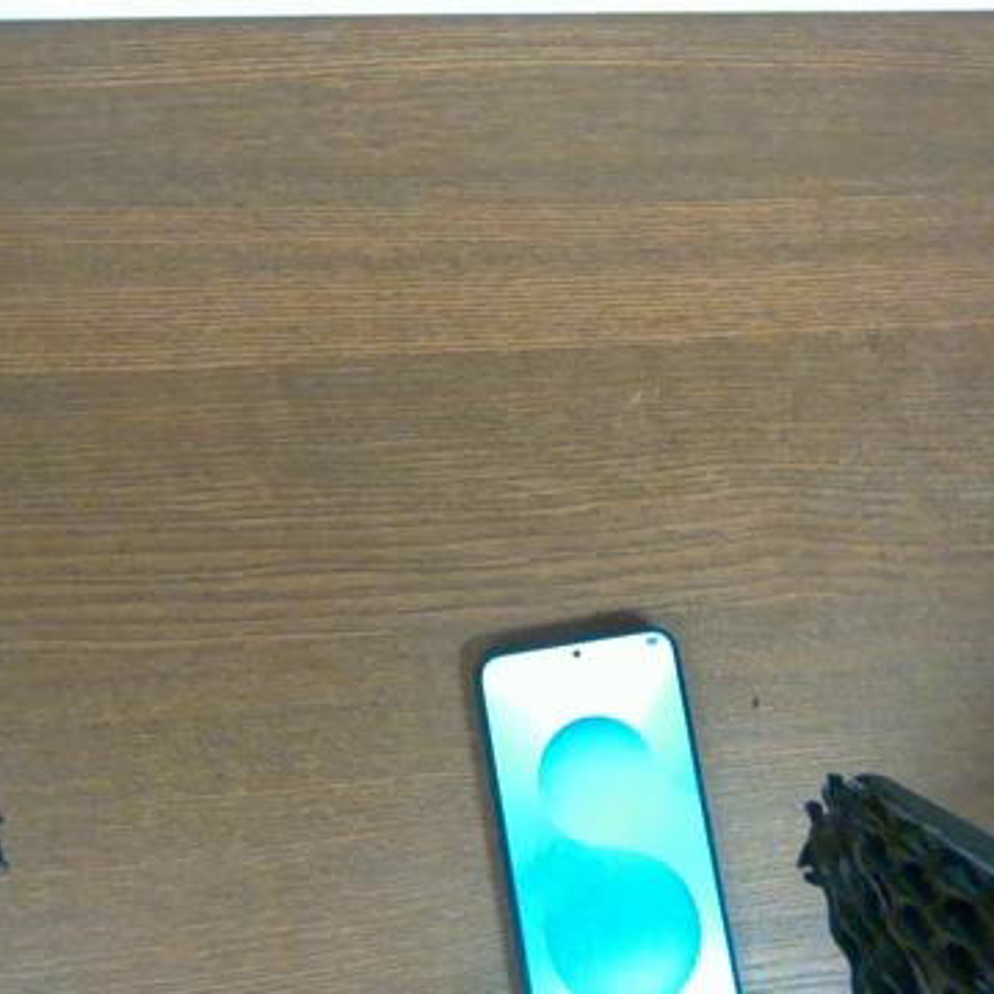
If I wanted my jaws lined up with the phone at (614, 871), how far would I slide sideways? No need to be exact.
Right by 7 centimetres.
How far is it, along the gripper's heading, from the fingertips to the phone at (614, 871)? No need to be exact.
16 centimetres.
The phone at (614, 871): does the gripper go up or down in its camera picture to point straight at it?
Down.
